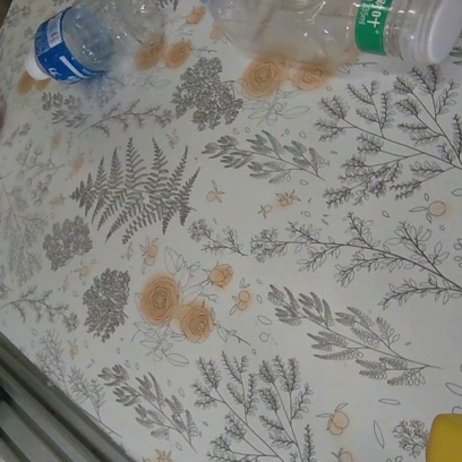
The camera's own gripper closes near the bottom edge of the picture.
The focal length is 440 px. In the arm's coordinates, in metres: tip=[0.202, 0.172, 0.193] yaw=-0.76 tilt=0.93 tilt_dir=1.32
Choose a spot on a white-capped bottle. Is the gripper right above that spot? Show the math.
White-capped bottle: pixel (305, 31)
Going straight down, the gripper lands at: (394, 428)
Offset right in the picture: about -0.006 m
Offset up in the picture: about 0.237 m
Picture right, in the arm's axes = (cos(yaw), sin(yaw)) = (cos(-0.76), sin(-0.76)) = (0.725, -0.689)
Picture up, in the arm's axes = (-sin(yaw), cos(yaw)) = (0.689, 0.725)
Move = offset right * picture right + offset up * picture up = -0.006 * (0.725, -0.689) + 0.237 * (0.689, 0.725) = (0.159, 0.176) m
Target = tip + move = (0.202, 0.172) + (0.159, 0.176) = (0.361, 0.348) m
Distance to move = sqrt(0.159^2 + 0.176^2) = 0.237 m
Lined up (within 0.02 m)? 0.237 >= 0.02, so no
